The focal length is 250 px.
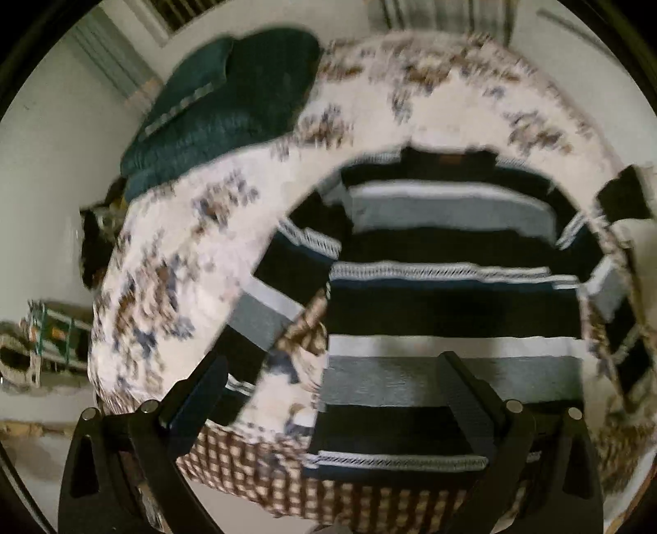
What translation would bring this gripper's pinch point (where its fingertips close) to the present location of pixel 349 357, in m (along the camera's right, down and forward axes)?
(0.027, 0.072, 0.202)

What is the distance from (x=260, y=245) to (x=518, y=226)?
1.514 feet

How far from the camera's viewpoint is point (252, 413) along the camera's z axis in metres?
0.341

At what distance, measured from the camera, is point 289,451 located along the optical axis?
1.006 feet

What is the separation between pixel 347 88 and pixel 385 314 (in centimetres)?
63.7

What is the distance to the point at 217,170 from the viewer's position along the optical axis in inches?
23.67

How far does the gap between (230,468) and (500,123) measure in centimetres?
88.9

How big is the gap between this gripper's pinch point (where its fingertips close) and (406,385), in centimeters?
22.5

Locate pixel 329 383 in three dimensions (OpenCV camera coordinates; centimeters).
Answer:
(0.0, 14.5, 32.7)

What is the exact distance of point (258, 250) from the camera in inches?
17.73

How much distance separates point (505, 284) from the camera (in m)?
0.306

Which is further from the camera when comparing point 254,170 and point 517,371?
point 254,170

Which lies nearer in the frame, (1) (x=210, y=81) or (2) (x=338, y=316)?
(2) (x=338, y=316)

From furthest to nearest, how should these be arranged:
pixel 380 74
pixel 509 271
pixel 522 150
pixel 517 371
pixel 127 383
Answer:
pixel 380 74, pixel 127 383, pixel 522 150, pixel 509 271, pixel 517 371

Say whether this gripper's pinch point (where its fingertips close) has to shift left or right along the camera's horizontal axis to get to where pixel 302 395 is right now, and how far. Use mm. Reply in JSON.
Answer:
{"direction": "left", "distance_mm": 39}

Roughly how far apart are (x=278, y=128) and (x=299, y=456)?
0.685 meters

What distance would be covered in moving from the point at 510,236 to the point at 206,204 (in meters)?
0.650

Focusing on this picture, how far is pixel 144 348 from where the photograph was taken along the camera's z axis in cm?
45.6

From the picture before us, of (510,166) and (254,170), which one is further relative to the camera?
(254,170)

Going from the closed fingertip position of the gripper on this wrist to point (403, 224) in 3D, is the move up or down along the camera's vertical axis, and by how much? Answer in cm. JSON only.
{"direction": "up", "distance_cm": 12.3}

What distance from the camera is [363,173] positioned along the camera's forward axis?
437 millimetres

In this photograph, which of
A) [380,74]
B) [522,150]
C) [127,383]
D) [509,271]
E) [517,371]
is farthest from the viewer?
[380,74]

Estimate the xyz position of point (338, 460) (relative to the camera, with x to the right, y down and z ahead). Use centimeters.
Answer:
(1.3, 25.0, 28.1)

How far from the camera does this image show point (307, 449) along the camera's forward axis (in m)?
0.297

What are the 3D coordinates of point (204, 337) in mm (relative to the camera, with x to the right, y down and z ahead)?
(-232, 108, 415)

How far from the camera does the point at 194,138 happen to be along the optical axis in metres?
0.581

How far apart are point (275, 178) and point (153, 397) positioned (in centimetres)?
55.5
